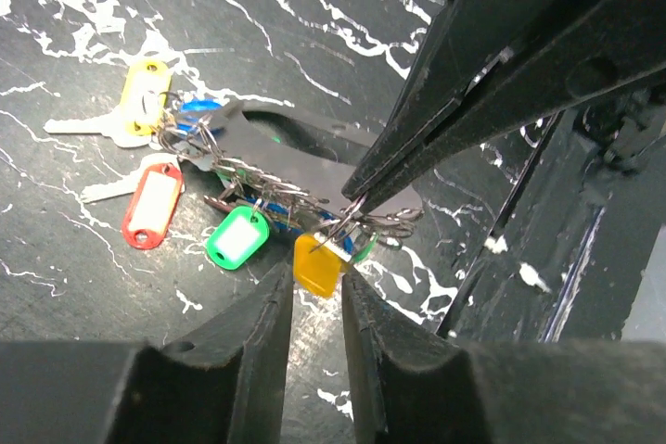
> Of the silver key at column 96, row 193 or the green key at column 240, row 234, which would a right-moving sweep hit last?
the green key
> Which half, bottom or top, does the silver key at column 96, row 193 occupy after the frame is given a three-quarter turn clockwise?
bottom
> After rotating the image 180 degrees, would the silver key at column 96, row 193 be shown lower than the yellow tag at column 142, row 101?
no
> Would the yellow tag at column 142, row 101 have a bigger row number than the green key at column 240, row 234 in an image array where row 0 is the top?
no
